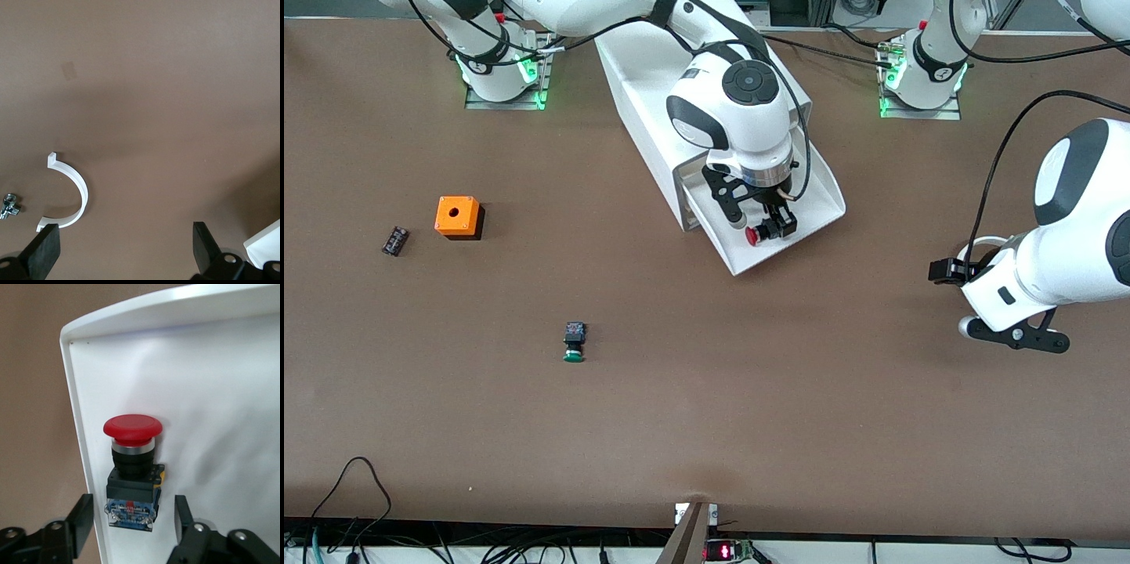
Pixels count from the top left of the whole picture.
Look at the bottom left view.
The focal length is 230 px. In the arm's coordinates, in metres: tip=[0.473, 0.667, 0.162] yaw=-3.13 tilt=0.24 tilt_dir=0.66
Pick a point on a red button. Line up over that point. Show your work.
Red button: pixel (132, 462)
Where the gripper would land: (141, 492)
Offset right in the image ≈ -0.008 m
Offset up in the image ≈ 0.025 m
Image right, in the arm's axes = (cos(yaw), sin(yaw)) = (cos(-3.13), sin(-3.13)) = (-1.000, -0.012)
Image up, in the arm's axes = (-sin(yaw), cos(yaw)) = (0.012, -1.000)
Move = offset right · image right + offset up · image up = -0.008 · (-1.000, -0.012) + 0.025 · (0.012, -1.000) = (0.008, -0.025) m
Goal = tip + move = (0.473, 0.667) + (0.008, -0.025) = (0.481, 0.642) m
Distance to move = √(0.008² + (-0.025)²) = 0.026 m
Already lined up (within 0.02 m)? 0.026 ≥ 0.02, so no
